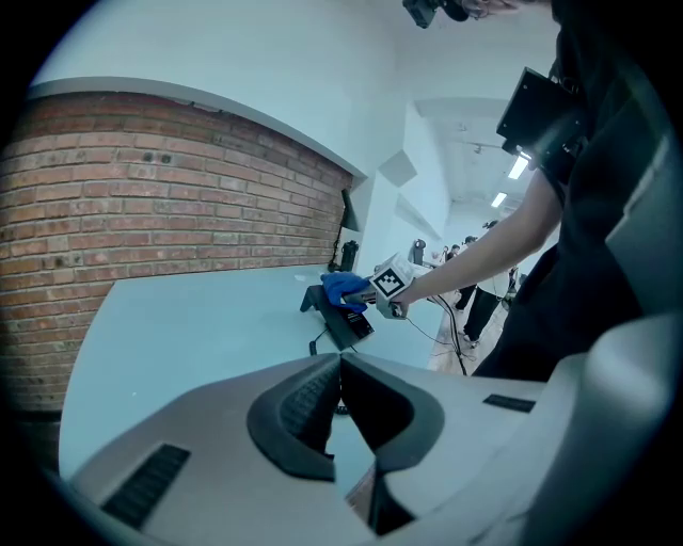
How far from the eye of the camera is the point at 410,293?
36.9 cm

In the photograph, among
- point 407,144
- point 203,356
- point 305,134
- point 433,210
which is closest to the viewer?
point 203,356

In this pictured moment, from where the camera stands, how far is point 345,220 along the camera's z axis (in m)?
0.917

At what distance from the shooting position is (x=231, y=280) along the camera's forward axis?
57.3cm

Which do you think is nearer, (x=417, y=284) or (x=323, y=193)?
(x=417, y=284)

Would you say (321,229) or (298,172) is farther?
(321,229)

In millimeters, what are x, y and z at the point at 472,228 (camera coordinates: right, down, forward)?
(3923, -1343, 4007)

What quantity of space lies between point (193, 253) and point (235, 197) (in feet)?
0.960

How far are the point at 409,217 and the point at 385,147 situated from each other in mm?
1470

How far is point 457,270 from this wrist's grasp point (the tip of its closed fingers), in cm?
32.3

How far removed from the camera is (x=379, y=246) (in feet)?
4.351

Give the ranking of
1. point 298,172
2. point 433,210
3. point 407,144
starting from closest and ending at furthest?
point 298,172 → point 407,144 → point 433,210

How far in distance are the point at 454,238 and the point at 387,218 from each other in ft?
14.324

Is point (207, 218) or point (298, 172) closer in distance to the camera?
point (207, 218)

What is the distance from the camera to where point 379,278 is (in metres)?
0.351

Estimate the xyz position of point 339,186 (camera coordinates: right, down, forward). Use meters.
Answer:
(-0.014, -0.601, 1.031)

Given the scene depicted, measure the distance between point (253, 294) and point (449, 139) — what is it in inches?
147.63

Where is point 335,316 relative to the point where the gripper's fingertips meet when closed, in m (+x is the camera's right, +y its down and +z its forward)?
(-0.025, 0.060, 0.304)

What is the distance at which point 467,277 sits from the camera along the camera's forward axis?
30.0 cm

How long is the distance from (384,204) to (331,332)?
1119 mm

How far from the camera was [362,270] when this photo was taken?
123.8cm

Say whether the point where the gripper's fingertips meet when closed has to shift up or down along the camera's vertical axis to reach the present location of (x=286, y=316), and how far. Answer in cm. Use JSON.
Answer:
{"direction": "down", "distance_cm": 7.3}

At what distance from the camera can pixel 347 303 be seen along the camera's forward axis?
1.438ft

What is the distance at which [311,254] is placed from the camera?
1036mm

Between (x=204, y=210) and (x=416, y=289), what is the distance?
79.9cm

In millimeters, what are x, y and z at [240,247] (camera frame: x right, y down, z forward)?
(-474, -118, 679)

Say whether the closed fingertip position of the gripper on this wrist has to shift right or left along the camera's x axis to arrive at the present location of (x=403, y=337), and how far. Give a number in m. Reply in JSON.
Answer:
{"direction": "right", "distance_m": 0.184}
